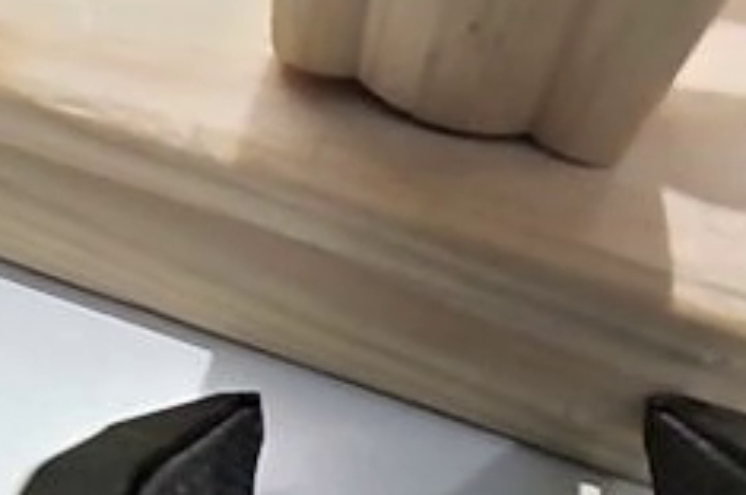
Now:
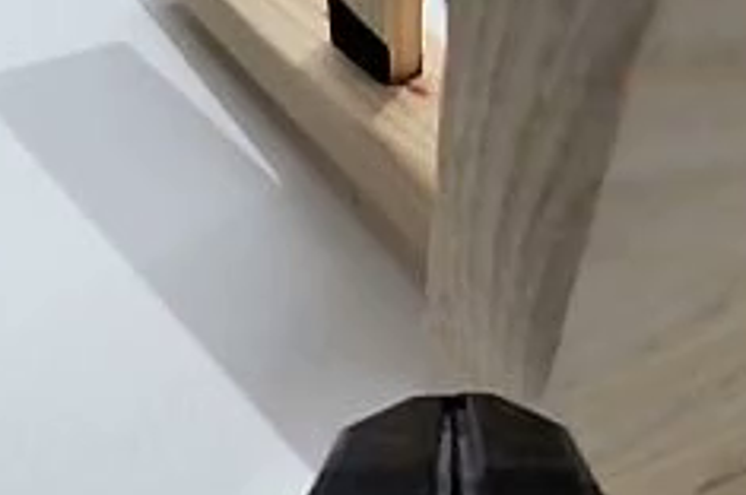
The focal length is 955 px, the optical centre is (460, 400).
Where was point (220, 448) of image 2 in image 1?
out of view
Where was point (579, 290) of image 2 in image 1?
out of view
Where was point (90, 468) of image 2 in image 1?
out of view
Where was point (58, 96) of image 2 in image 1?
out of view
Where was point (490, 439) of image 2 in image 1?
on the gripper
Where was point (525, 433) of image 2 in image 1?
on the gripper
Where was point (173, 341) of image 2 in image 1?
out of view
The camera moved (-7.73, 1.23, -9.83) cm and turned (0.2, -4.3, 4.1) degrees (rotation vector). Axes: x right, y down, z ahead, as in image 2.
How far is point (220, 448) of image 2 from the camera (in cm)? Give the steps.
Same point in image 1: out of view, so can't triangulate
Depth: about 20.4 cm
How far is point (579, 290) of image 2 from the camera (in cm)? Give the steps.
Same point in image 1: out of view, so can't triangulate
Depth: about 8.8 cm
